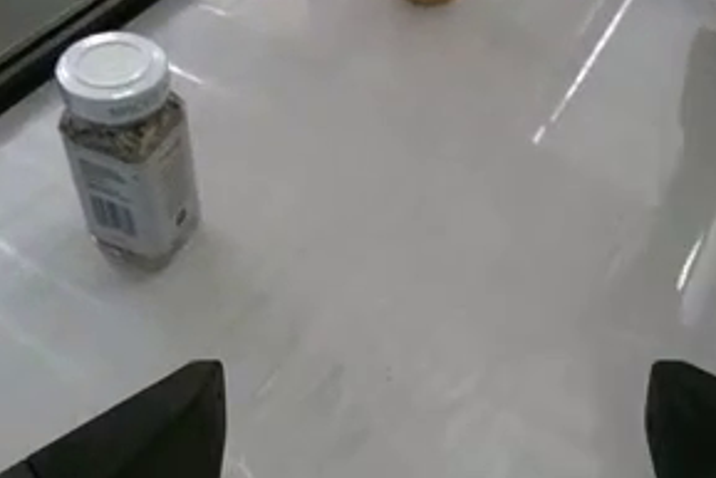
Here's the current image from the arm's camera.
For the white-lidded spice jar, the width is 5.3 centimetres.
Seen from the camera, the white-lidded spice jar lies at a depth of 33.0 centimetres.
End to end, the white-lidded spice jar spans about 11.0 centimetres.
